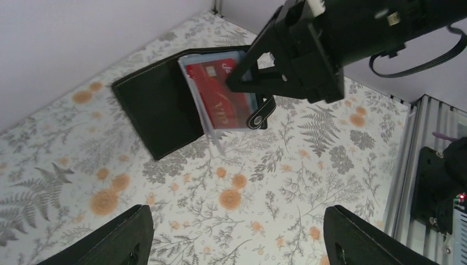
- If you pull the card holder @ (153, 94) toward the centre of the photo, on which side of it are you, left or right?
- Right
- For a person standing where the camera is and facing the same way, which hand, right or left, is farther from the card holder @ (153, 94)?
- Right
